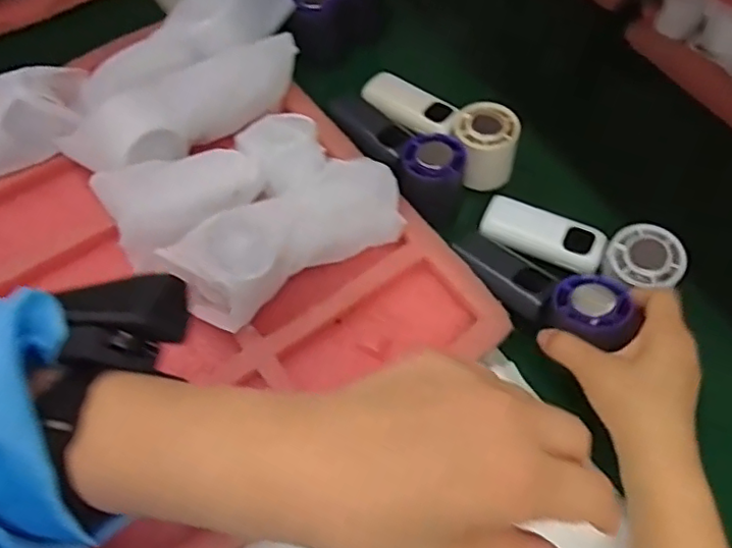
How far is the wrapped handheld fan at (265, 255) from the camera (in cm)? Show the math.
Edge pixels: (188, 297), (395, 179)
Real size ≈ 17.6 cm
Apparent size = √((395 − 188)² + (297 − 179)²) = 238 px
Focal length ≈ 600 px
Distance from the camera = focal length × real size / apparent size = 600 × 17.6 / 238 = 44.4 cm
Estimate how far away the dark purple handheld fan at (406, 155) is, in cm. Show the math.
Edge pixels: (337, 97), (454, 221)
Real size ≈ 15.5 cm
Apparent size = √((454 − 337)² + (221 − 97)²) = 170 px
Distance from the camera = focal length × real size / apparent size = 600 × 15.5 / 170 = 54.7 cm
